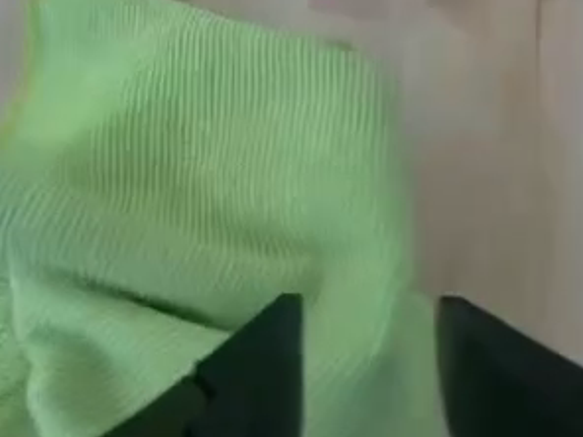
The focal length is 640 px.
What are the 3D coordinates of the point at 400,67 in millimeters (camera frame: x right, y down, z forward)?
(39, -53, 224)

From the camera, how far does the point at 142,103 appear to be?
0.172m

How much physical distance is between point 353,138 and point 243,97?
3.2 cm

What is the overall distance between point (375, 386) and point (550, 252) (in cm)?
9.2

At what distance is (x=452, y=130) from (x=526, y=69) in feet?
0.134

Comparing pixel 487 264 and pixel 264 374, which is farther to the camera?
pixel 487 264

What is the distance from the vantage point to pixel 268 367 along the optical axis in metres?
0.078

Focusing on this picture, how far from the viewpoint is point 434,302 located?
193mm

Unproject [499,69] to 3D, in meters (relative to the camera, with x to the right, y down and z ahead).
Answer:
(0.075, -0.054, 0.227)

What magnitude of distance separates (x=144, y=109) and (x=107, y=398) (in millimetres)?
75

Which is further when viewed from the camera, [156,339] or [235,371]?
[156,339]

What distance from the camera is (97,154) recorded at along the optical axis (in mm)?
170

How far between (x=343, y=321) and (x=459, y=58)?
0.419 feet

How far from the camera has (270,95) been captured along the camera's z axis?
0.168 m

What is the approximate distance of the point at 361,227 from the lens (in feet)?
0.504

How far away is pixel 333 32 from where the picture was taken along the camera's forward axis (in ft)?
0.749

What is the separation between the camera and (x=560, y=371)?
2.94 inches

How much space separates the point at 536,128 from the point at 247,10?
111 millimetres

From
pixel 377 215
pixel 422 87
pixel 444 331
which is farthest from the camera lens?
pixel 422 87

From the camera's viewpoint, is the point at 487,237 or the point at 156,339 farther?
the point at 487,237

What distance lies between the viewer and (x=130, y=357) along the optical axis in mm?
157

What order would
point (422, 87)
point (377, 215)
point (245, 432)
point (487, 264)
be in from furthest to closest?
point (422, 87) → point (487, 264) → point (377, 215) → point (245, 432)

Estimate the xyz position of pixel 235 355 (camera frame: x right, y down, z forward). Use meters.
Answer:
(-0.007, 0.017, 0.080)
